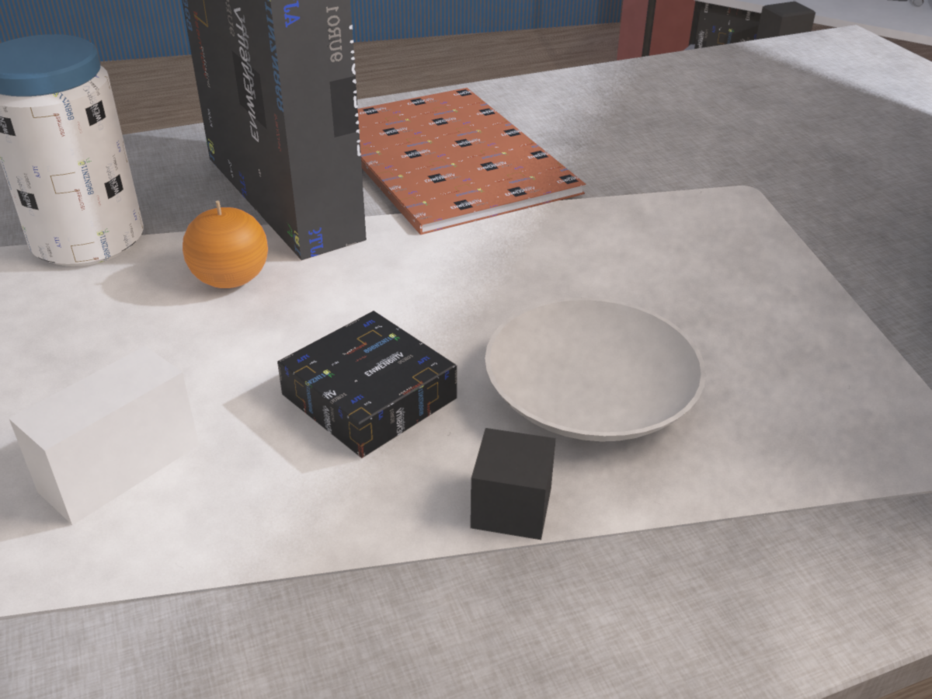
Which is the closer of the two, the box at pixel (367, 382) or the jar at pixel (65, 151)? The box.
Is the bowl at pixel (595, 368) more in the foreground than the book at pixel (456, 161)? Yes.
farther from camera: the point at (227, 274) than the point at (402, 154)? No.
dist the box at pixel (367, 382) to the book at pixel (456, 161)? Around 32.8 cm.
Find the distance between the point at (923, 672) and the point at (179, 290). Around 52.9 cm.
